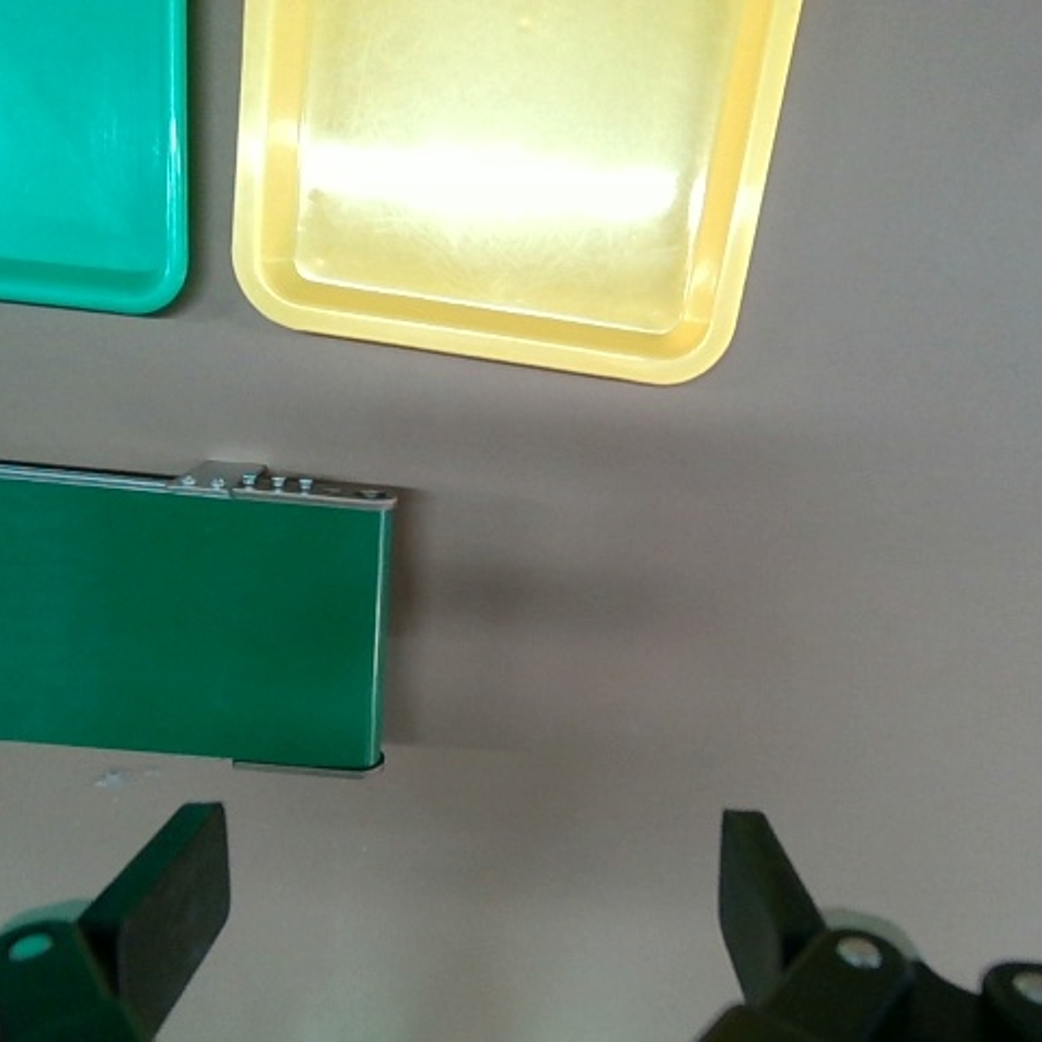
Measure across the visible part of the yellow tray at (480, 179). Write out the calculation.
Actual size ≈ 26.4 cm
Opposite edges: (239, 166), (760, 193)
Apparent size = √((760 − 239)² + (193 − 166)²) = 522 px
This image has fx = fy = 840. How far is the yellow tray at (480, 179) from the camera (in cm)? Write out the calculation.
Distance = focal length × actual size ÷ apparent size = 840 × 26.4 ÷ 522 = 42.5 cm
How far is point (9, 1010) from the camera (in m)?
0.094
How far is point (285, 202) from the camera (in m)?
0.444
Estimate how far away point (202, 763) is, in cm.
54.6
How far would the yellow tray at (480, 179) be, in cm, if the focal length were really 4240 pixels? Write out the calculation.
Distance = focal length × actual size ÷ apparent size = 4240 × 26.4 ÷ 522 = 214.4 cm
